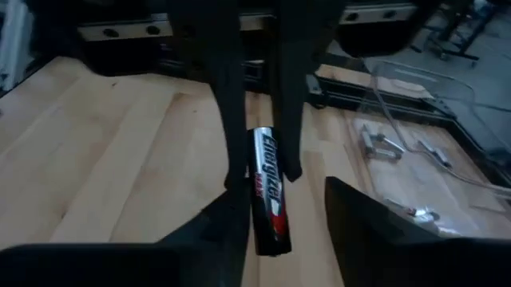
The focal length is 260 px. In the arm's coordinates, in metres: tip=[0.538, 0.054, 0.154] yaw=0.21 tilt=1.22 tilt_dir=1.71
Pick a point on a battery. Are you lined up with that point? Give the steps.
Battery: pixel (265, 171)
Where the gripper would land if it went straight down: (283, 188)
Offset right in the image ~ -0.009 m
Offset up in the image ~ -0.001 m
Image right, in the arm's axes = (cos(yaw), sin(yaw)) = (cos(0.21), sin(0.21)) = (0.978, 0.208)
Image up, in the arm's axes = (-sin(yaw), cos(yaw)) = (-0.208, 0.978)
Move = offset right * image right + offset up * image up = -0.009 * (0.978, 0.208) + (-0.001) * (-0.208, 0.978) = (-0.009, -0.003) m
Target = tip + move = (0.538, 0.054) + (-0.009, -0.003) = (0.529, 0.051) m
Distance to move = sqrt((-0.009)**2 + (-0.003)**2) = 0.009 m
Lined up (within 0.02 m)? 0.009 < 0.02, so yes
